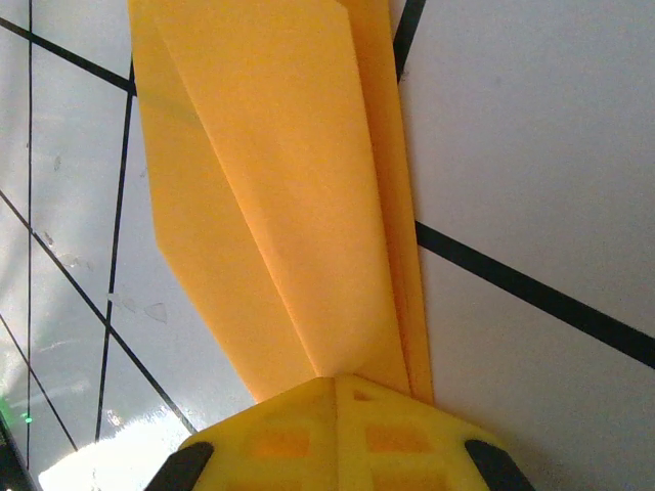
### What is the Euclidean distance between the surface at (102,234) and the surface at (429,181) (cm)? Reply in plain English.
They're about 14.5 cm apart.

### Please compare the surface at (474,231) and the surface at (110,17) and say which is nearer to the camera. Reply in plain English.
The surface at (474,231) is the nearer one.

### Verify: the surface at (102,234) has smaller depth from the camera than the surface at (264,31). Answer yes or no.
No.

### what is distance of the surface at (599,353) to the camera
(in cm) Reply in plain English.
Depth: 6.1 cm.

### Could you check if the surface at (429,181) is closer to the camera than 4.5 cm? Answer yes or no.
No.

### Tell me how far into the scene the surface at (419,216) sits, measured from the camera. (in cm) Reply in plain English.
Roughly 7.7 cm from the viewpoint.

